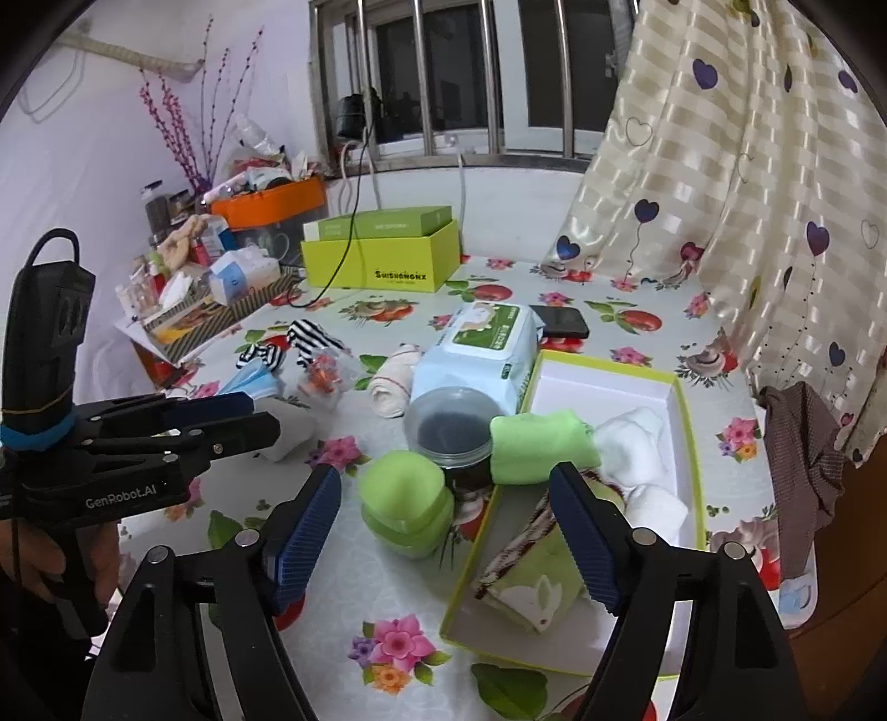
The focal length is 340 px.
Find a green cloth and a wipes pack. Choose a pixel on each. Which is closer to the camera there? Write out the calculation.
Green cloth: pixel (531, 444), depth ~ 22.6 cm
Wipes pack: pixel (488, 349), depth ~ 29.0 cm
Depths: 22.6 < 29.0
Closer: green cloth
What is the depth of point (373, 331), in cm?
45.8
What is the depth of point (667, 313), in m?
0.447
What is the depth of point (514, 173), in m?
0.537
